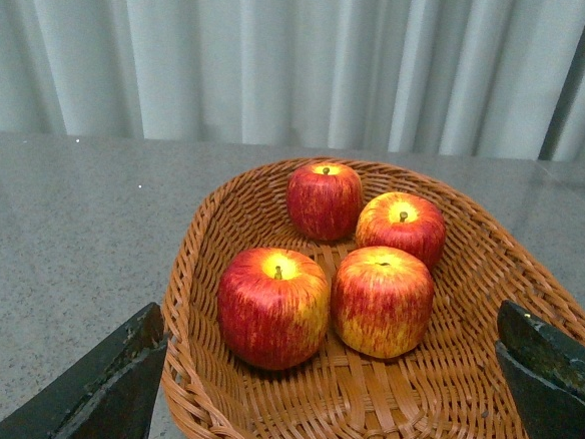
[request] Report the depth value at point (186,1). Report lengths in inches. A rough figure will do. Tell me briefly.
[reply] The distance between the lens and point (186,1) is 23 in.
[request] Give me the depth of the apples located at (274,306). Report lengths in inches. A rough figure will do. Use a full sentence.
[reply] The distance from the camera to the apples located at (274,306) is 8 in.
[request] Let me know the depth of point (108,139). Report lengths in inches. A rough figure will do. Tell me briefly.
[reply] The image puts point (108,139) at a depth of 26 in.
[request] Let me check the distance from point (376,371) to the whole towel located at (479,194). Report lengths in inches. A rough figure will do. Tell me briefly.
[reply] I don't see any whole towel in this image.
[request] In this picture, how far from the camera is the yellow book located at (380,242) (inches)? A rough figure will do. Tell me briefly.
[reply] I can't spot any yellow book.
